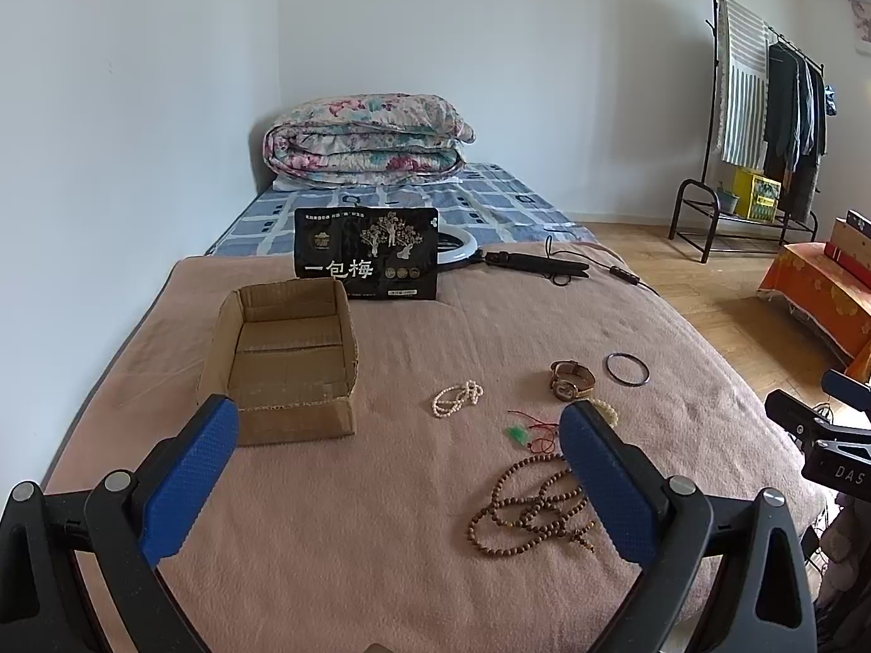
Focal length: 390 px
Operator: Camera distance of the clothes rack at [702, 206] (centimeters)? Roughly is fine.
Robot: 161 centimeters.
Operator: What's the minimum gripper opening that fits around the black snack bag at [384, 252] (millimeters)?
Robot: 146 millimeters.
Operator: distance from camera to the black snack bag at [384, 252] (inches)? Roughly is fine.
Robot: 25 inches.
